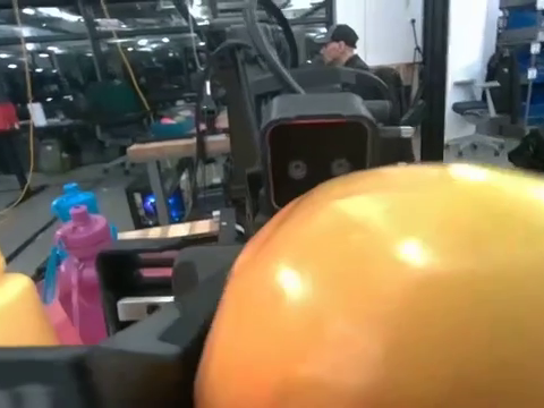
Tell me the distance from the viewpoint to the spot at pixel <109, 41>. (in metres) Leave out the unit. 3.840
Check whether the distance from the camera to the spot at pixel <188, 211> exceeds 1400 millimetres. Yep.
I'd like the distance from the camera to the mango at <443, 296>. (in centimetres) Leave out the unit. 4.6
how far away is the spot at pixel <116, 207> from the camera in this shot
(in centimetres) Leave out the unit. 333.8
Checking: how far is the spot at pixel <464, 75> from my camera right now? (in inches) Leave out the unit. 137.6
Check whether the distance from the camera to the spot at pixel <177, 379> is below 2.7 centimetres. Nope.
